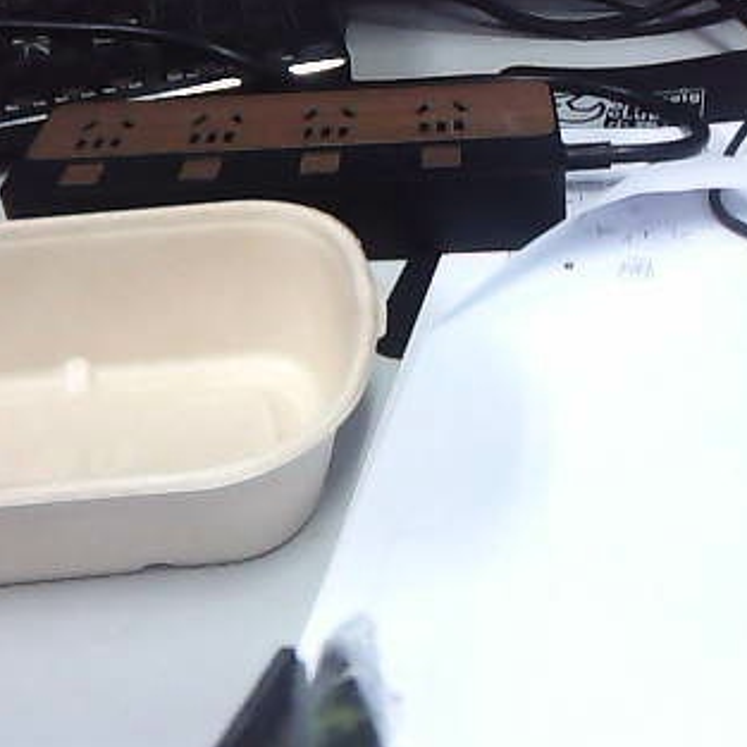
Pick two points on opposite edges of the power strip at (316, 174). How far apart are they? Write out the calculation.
Real size ~ 19.3 cm
Opposite edges: (3, 190), (565, 162)
Size in pixels = sqrt((565 - 3)**2 + (190 - 162)**2) = 563 px
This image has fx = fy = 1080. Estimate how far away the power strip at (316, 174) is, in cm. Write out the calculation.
Depth = focal length * real size / size in pixels = 1080 * 19.3 / 563 = 37.0 cm
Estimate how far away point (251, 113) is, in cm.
40.8
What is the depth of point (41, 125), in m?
0.428
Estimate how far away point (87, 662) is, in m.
0.249
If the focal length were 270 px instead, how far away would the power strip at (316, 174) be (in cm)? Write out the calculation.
Depth = focal length * real size / size in pixels = 270 * 19.3 / 563 = 9.3 cm
